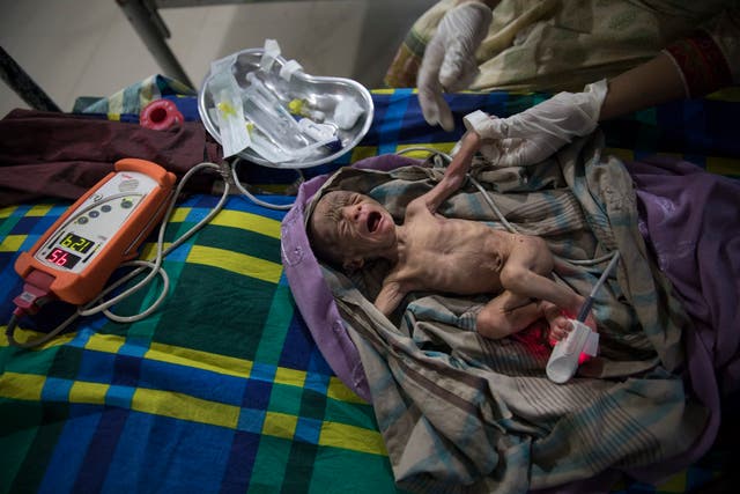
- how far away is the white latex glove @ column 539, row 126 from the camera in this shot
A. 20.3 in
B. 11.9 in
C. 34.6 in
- A
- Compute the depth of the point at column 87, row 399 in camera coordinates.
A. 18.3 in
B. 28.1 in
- A
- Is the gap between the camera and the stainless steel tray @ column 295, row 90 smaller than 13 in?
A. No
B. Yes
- A
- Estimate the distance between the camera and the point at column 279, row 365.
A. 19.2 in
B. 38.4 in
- A
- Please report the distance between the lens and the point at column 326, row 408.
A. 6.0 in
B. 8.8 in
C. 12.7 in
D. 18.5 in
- D
